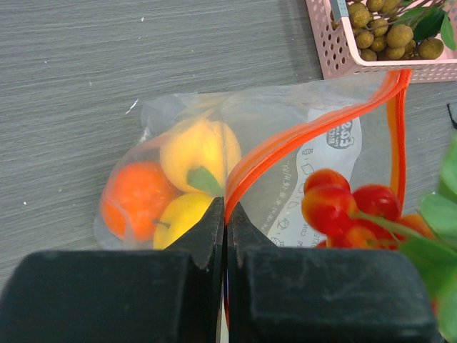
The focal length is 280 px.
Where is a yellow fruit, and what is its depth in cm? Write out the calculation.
Location: (430, 49)
Edges: (430, 38), (430, 58)
Size in pixels = 58 - 38 = 20 px
True size ≈ 2.4 cm
Distance = focal length × true size / size in pixels = 280 × 2.4 / 20 = 33.6 cm
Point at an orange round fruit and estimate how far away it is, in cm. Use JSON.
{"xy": [146, 200], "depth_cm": 27.0}
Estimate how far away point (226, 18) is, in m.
0.395
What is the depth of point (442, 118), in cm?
45.8
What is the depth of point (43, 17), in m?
0.337
